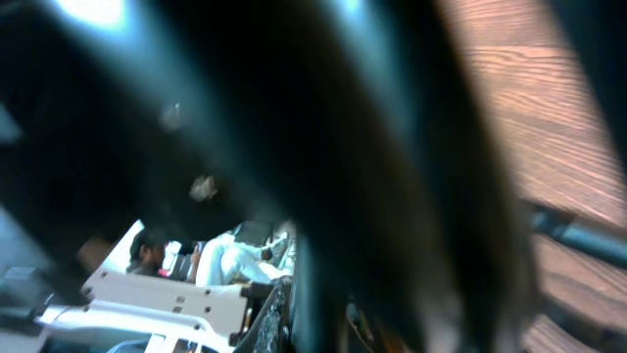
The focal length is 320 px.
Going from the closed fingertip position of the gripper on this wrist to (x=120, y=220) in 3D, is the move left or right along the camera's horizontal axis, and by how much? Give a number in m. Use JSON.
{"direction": "left", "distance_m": 0.044}

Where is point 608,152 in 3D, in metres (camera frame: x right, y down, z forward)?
(0.222, -0.017, 0.235)

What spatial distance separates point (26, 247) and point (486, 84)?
1.410 feet

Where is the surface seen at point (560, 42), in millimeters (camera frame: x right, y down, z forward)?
(243, -129, 307)

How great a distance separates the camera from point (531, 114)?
12.09 inches

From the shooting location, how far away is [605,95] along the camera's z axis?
25.2 cm

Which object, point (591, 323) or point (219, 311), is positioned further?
point (219, 311)

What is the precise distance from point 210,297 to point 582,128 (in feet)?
1.233

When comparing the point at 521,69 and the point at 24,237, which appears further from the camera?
the point at 521,69

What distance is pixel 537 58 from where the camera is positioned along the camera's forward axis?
1.068 ft

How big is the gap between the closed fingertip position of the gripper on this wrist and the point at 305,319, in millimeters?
30

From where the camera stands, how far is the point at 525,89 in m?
0.324

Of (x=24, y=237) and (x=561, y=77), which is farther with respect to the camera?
(x=561, y=77)

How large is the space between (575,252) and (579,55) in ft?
0.587

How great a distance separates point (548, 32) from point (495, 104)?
82 millimetres

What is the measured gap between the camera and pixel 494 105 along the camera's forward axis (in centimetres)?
35.5

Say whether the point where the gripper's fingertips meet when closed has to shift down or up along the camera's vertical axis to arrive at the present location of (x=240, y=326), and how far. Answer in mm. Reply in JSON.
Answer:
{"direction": "down", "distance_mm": 116}

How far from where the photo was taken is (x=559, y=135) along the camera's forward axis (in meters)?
0.274

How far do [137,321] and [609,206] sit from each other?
0.420 m

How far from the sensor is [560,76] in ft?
0.962

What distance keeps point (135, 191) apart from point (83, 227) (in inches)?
0.53

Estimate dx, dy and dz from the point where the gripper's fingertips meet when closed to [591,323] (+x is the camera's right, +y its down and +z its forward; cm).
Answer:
(18.6, 6.3, 11.4)

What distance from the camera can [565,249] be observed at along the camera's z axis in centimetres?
23.7

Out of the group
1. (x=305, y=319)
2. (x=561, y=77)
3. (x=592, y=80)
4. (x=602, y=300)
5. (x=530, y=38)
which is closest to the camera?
(x=305, y=319)

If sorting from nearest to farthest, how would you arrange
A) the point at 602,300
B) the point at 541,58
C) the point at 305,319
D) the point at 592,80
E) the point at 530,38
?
the point at 305,319
the point at 602,300
the point at 592,80
the point at 541,58
the point at 530,38

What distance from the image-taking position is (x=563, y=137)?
0.884ft

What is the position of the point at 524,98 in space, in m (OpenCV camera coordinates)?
(0.217, -0.078, 0.321)
